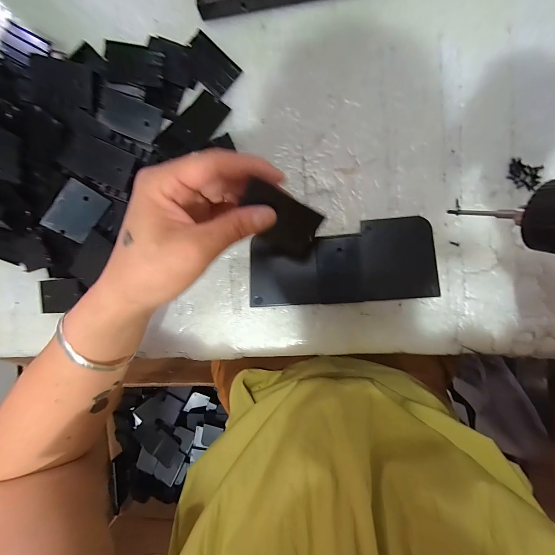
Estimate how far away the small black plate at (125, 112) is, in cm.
26.6
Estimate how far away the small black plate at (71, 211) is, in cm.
26.7
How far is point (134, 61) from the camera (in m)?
0.260
